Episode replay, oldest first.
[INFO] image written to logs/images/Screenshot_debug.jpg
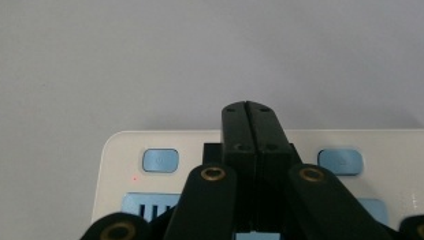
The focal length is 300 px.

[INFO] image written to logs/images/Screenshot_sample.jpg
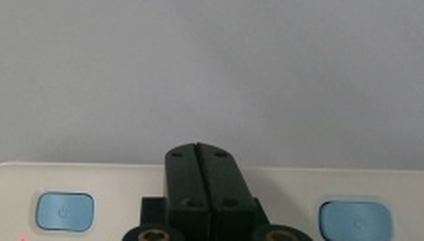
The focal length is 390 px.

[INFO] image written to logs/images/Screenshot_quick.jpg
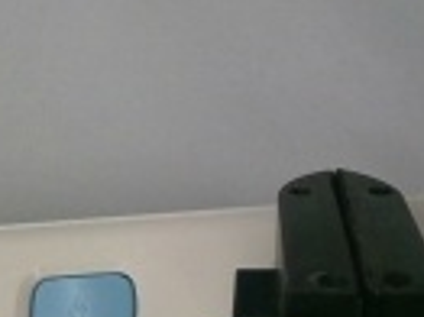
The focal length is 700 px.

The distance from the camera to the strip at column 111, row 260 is 11.7 cm.
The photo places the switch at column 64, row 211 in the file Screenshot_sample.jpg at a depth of 10.9 cm.
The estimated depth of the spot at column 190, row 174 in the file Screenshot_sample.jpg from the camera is 8.9 cm.
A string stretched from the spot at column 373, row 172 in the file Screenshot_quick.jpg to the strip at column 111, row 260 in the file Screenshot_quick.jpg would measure 5.6 cm.
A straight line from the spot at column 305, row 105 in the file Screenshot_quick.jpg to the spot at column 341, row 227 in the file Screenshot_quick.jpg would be 6.3 cm long.
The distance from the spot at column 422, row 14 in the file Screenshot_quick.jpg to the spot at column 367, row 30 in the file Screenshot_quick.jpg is 1.2 cm.
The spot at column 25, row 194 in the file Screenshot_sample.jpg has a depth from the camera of 11.1 cm.
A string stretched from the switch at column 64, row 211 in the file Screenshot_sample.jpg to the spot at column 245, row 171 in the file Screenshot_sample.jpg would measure 5.5 cm.
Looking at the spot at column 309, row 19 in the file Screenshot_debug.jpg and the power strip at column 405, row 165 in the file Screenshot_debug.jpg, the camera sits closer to the power strip at column 405, row 165 in the file Screenshot_debug.jpg.
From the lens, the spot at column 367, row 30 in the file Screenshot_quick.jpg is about 14.8 cm away.
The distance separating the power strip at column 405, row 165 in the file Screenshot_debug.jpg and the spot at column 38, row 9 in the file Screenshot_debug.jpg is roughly 26.1 cm.
